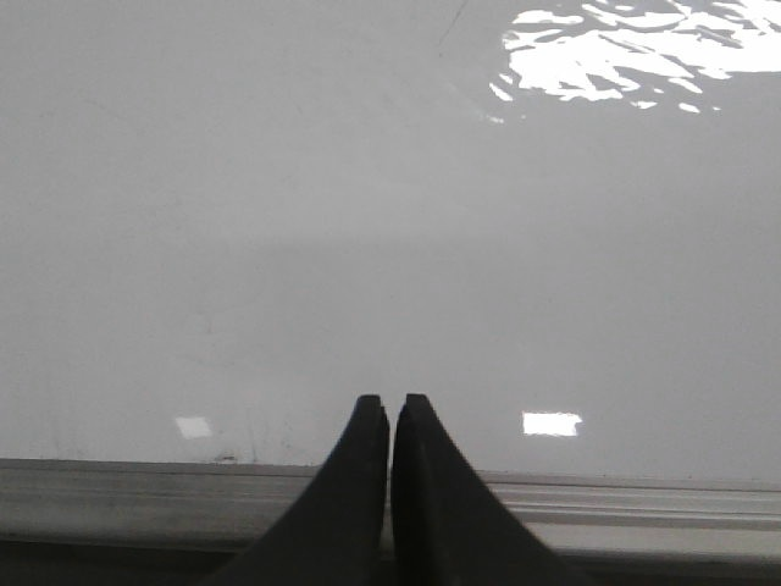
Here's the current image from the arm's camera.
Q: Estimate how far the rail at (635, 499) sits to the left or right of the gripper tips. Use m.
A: right: 0.062 metres
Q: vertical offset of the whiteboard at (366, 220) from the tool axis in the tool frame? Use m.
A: up: 0.024 metres
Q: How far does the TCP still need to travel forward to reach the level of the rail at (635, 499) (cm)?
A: about 2.5 centimetres
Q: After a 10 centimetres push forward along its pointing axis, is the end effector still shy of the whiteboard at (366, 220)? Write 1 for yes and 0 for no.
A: 0
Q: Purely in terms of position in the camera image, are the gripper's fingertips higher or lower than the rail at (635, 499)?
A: higher
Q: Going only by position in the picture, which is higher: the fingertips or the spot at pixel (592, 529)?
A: the fingertips
